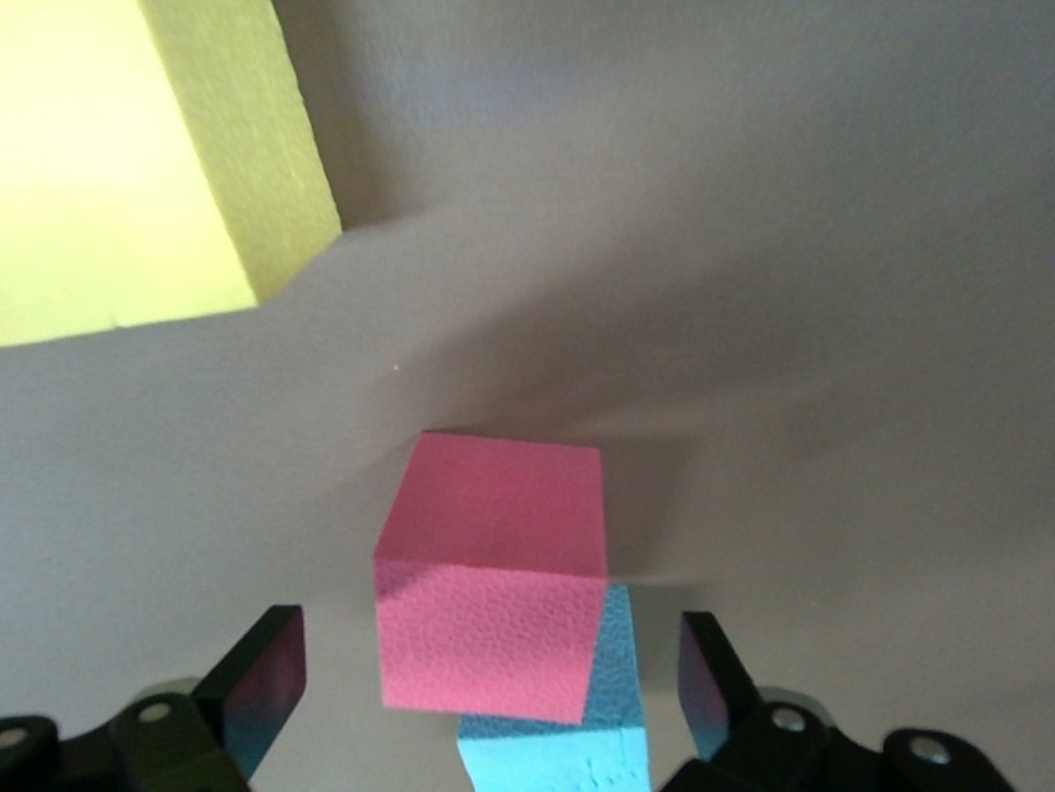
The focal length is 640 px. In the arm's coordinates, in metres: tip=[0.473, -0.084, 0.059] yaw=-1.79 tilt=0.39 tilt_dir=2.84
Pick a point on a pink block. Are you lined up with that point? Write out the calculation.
Pink block: at (488, 556)
Where the gripper would land: (494, 625)
Offset right in the image ≈ 0.000 m
Offset up in the image ≈ 0.020 m
Image right, in the arm's axes = (cos(yaw), sin(yaw)) = (cos(-1.79), sin(-1.79)) = (-0.217, -0.976)
Image up, in the arm's axes = (-sin(yaw), cos(yaw)) = (0.976, -0.217)
Move = offset right * image right + offset up * image up = 0.000 * (-0.217, -0.976) + 0.020 * (0.976, -0.217) = (0.020, -0.004) m
Target = tip + move = (0.473, -0.084) + (0.020, -0.004) = (0.493, -0.088) m
Length of the move = sqrt(0.020^2 + (-0.004)^2) = 0.02040 m
Lined up (within 0.02 m)? 0.02040 >= 0.02, so no
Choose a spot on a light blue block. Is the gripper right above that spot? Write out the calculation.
Light blue block: at (511, 754)
Where the gripper would land: (494, 625)
Offset right in the image ≈ 0.002 m
Offset up in the image ≈ -0.060 m
Image right, in the arm's axes = (cos(yaw), sin(yaw)) = (cos(-1.79), sin(-1.79)) = (-0.217, -0.976)
Image up, in the arm's axes = (-sin(yaw), cos(yaw)) = (0.976, -0.217)
Move = offset right * image right + offset up * image up = 0.002 * (-0.217, -0.976) + (-0.060) * (0.976, -0.217) = (-0.059, 0.011) m
Target = tip + move = (0.473, -0.084) + (-0.059, 0.011) = (0.414, -0.073) m
Length of the move = sqrt((-0.059)^2 + 0.011^2) = 0.060 m
Lined up (within 0.02 m)? 0.060 >= 0.02, so no
